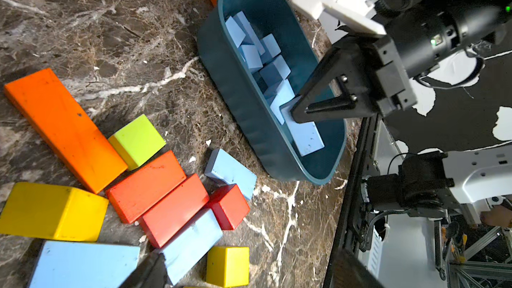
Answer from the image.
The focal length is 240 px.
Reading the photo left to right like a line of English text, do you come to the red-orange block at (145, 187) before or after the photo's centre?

before

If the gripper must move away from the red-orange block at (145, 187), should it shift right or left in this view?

right

